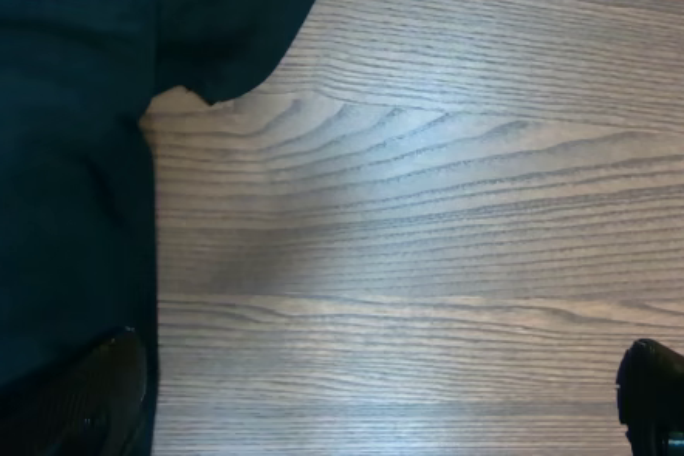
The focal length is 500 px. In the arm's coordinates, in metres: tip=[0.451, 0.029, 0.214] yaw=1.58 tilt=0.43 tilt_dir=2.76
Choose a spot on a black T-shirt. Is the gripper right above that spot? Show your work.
Black T-shirt: pixel (76, 5)
Where the gripper would land: (322, 212)
Offset right in the picture ≈ -0.128 m
Offset up in the picture ≈ 0.112 m
Picture right, in the arm's axes = (cos(yaw), sin(yaw)) = (cos(1.58), sin(1.58)) = (-0.009, 1.000)
Picture up, in the arm's axes = (-sin(yaw), cos(yaw)) = (-1.000, -0.009)
Move = offset right × picture right + offset up × picture up = -0.128 × (-0.009, 1.000) + 0.112 × (-1.000, -0.009) = (-0.111, -0.129) m
Goal = tip + move = (0.451, 0.029) + (-0.111, -0.129) = (0.340, -0.100) m
Length of the move = √((-0.111)² + (-0.129)²) = 0.170 m
Lined up (within 0.02 m)? 0.170 ≥ 0.02, so no
